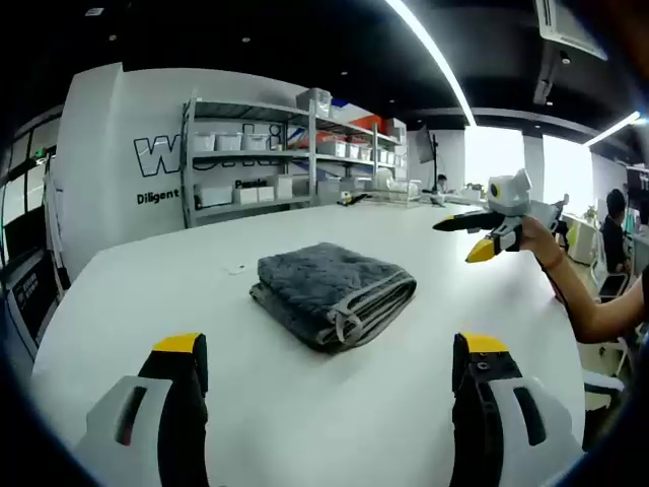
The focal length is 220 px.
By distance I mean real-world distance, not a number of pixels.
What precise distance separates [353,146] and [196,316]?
3.417 m

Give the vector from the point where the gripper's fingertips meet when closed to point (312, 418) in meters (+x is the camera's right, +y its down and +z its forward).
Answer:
(-0.010, 0.083, 0.000)

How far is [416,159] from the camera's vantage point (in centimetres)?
514.6

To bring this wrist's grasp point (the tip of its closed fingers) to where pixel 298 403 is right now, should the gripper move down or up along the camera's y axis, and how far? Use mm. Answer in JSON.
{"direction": "down", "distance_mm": 79}

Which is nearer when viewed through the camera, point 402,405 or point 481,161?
point 402,405

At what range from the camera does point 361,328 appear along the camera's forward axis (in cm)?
21.1

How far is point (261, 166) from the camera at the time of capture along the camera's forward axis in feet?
8.897

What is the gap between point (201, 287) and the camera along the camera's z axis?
0.322 meters

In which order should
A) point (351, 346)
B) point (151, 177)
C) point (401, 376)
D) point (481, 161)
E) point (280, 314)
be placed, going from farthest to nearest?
point (481, 161) → point (151, 177) → point (280, 314) → point (351, 346) → point (401, 376)

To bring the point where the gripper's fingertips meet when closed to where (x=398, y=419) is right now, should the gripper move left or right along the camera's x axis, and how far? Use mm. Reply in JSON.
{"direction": "right", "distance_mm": 56}

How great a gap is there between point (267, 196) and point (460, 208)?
2.102 meters

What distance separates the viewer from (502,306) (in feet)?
0.786

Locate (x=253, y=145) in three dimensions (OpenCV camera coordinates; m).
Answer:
(-0.862, -1.112, 2.150)

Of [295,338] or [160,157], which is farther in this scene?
[160,157]

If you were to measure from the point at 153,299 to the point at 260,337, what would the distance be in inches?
8.79

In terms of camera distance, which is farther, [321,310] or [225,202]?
[225,202]

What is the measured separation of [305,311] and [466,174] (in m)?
6.201

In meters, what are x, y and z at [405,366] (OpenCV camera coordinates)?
(0.073, 0.118, 0.174)

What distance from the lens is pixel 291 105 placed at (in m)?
2.816

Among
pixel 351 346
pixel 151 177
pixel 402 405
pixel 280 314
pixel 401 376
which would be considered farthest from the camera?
pixel 151 177

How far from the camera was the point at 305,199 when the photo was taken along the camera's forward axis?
104.75 inches

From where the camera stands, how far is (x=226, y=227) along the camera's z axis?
811 mm

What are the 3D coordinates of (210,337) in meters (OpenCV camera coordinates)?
(-0.140, 0.110, 0.208)

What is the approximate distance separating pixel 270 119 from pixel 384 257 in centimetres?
283.8

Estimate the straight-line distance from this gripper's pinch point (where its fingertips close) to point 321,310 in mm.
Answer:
75

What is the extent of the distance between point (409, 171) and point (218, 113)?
476.8 centimetres

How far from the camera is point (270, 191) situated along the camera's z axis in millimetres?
2528
